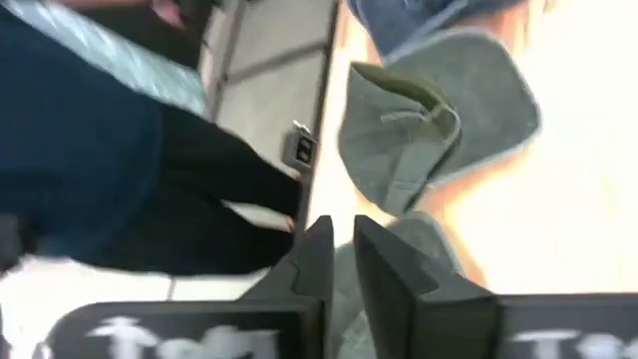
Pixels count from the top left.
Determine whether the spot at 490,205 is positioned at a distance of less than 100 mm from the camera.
no
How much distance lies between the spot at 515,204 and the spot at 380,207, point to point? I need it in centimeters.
My estimate is 13.8 cm.
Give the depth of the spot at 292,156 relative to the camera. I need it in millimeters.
Close to 453 mm.
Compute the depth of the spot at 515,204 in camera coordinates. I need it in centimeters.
31.6 cm or so.
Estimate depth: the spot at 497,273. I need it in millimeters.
I'd estimate 311 mm.
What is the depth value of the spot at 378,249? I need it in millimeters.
Roughly 81 mm.
